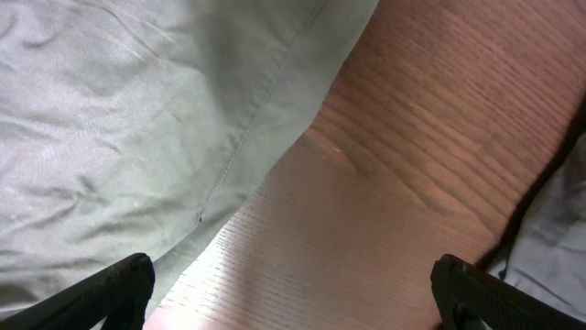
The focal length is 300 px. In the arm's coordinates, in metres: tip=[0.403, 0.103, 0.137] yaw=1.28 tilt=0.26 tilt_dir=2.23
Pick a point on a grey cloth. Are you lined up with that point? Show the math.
Grey cloth: at (163, 92)
Spot straight below the gripper: (267, 170)
Offset right in the picture ≈ -0.062 m
Offset up in the picture ≈ 0.053 m
Picture right, in the arm's axes = (cos(yaw), sin(yaw)) = (cos(1.28), sin(1.28)) = (0.287, 0.958)
Picture up, in the arm's axes = (-sin(yaw), cos(yaw)) = (-0.958, 0.287)
Move = offset right × picture right + offset up × picture up = -0.062 × (0.287, 0.958) + 0.053 × (-0.958, 0.287) = (-0.069, -0.044) m
New position = tip + move = (0.403, 0.103) + (-0.069, -0.044) = (0.334, 0.059) m
Length of the move = √((-0.069)² + (-0.044)²) = 0.082 m
Lined up (within 0.02 m)? 0.082 ≥ 0.02, so no
